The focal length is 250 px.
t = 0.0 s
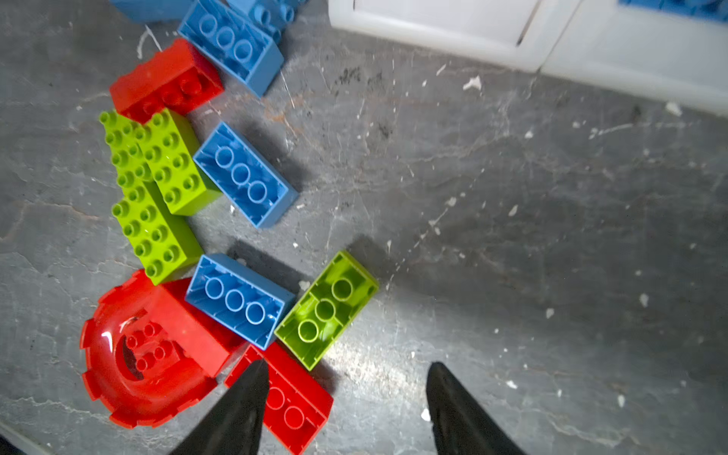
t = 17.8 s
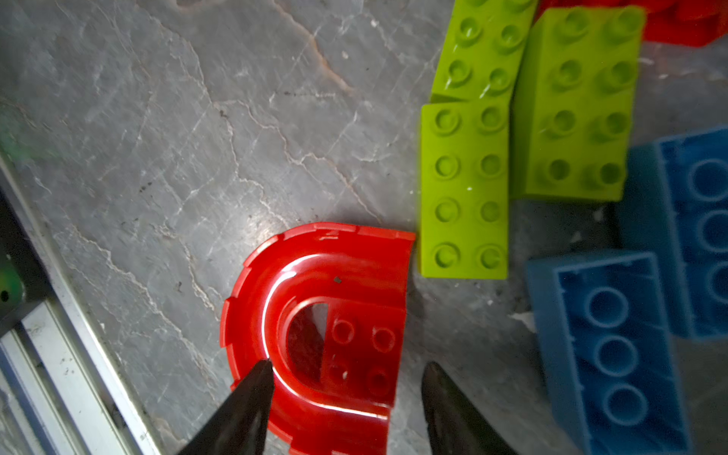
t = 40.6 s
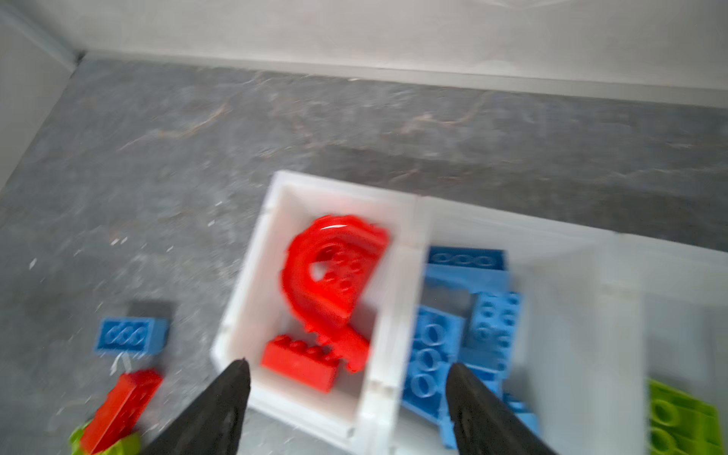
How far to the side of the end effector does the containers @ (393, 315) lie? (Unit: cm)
right: 3.0cm
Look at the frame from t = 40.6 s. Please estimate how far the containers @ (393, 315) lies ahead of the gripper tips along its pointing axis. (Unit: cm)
6.0cm
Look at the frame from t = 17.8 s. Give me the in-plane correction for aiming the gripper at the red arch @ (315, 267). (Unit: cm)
left: 1.4cm; up: 2.1cm
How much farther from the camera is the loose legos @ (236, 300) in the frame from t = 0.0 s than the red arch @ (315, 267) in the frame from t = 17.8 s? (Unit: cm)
5.7cm
